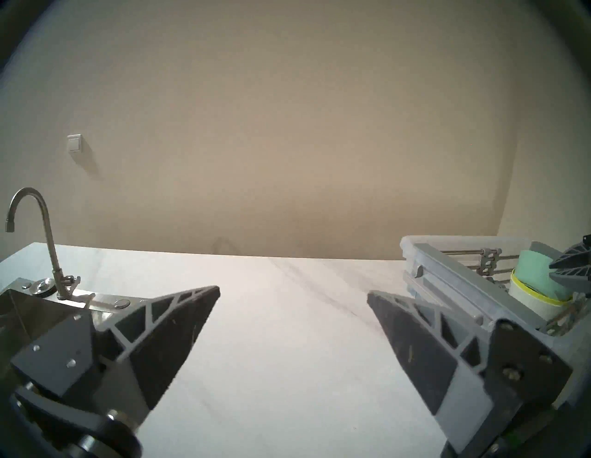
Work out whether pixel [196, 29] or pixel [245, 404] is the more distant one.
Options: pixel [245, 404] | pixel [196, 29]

pixel [196, 29]

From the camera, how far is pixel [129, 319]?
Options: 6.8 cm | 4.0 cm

6.8 cm

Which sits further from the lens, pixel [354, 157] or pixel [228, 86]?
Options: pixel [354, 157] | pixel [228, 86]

pixel [354, 157]

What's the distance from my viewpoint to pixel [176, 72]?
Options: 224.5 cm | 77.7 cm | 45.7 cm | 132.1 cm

77.7 cm

